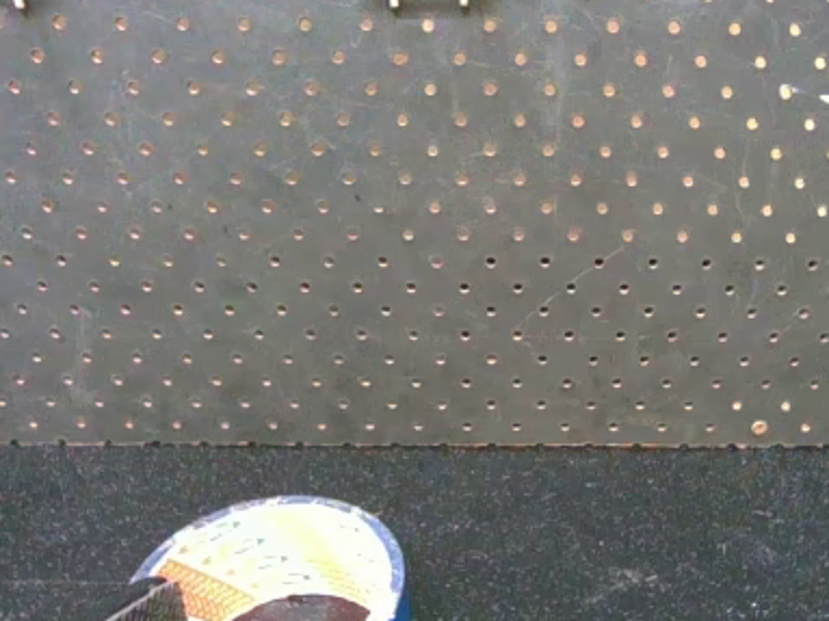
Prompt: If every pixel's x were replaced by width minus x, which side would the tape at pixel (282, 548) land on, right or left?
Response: right

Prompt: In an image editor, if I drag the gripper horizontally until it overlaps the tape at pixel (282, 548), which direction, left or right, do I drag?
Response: left

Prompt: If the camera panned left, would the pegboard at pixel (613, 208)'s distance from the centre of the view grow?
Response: yes

